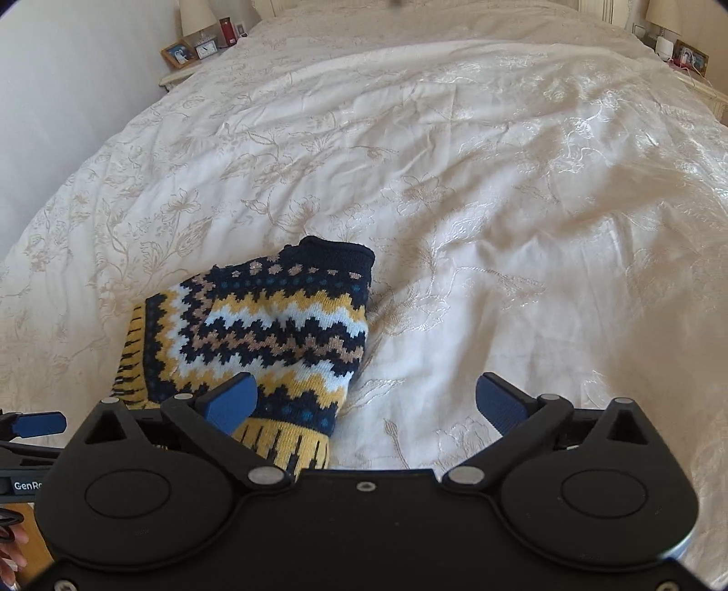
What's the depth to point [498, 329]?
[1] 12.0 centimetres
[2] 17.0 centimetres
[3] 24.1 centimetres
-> [3] 24.1 centimetres
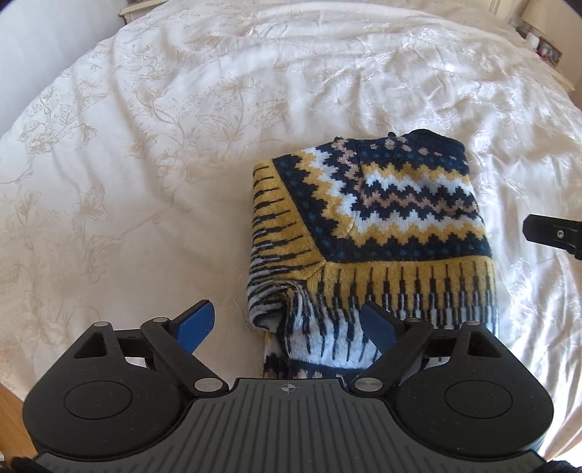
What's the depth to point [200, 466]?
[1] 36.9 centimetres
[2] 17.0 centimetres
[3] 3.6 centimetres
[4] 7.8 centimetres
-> [3] 3.6 centimetres
